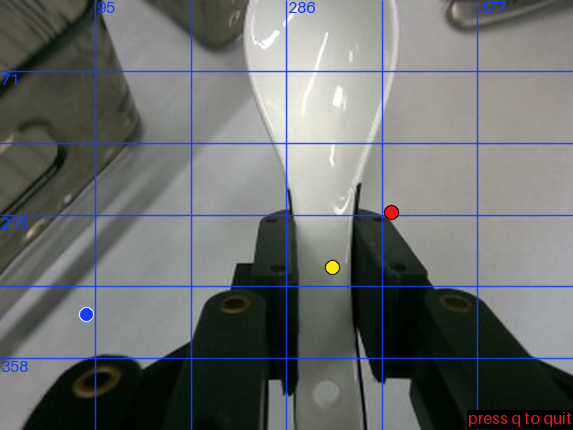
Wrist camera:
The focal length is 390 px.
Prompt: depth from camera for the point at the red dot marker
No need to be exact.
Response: 183 millimeters.

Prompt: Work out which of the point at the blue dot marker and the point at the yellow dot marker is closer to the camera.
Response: The point at the yellow dot marker.

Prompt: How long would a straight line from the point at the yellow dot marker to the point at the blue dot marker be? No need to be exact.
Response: 112 millimeters.

